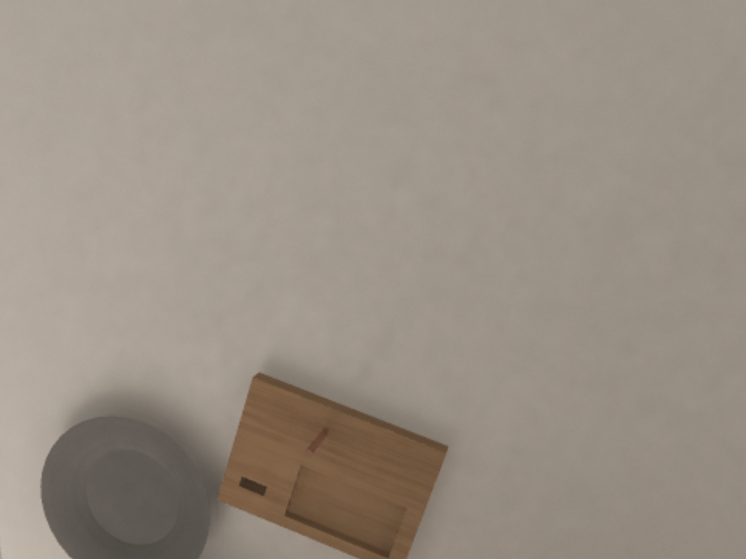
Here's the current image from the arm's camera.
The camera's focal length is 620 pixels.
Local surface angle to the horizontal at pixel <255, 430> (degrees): 0
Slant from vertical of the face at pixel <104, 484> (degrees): 90
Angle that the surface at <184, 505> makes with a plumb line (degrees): 67
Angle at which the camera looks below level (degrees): 74
